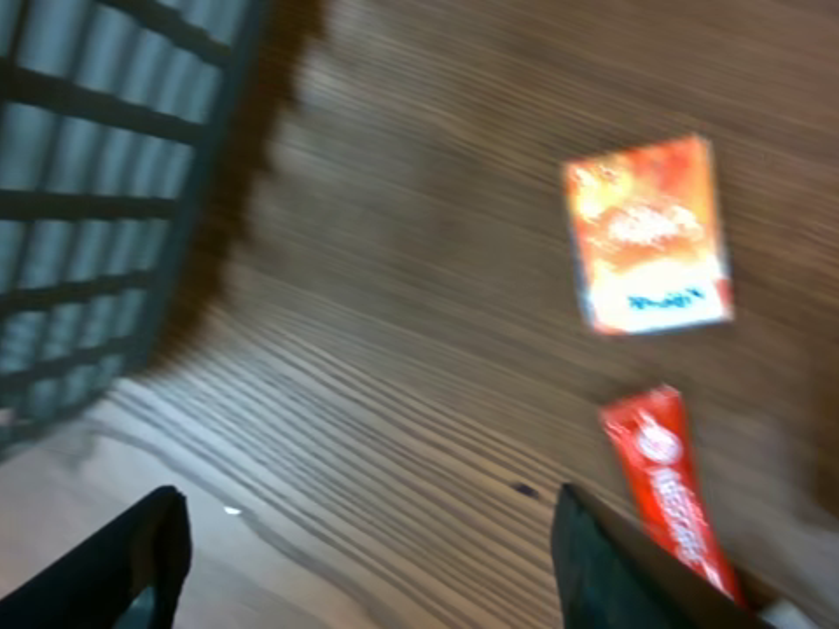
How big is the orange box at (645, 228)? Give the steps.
Physical size ≈ 7.6 cm
Opposite edges: (634, 148), (661, 331)
Size in pixels = √((661 − 634)² + (331 − 148)²) = 185 px
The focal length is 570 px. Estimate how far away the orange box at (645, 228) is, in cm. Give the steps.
Distance from the camera = focal length × physical size ÷ size in pixels = 570 × 7.6 ÷ 185 = 23.4 cm
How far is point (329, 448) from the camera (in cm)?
31.2
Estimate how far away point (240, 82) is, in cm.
29.3
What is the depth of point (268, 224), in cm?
30.5
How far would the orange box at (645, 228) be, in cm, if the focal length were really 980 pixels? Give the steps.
Distance from the camera = focal length × physical size ÷ size in pixels = 980 × 7.6 ÷ 185 = 40.3 cm
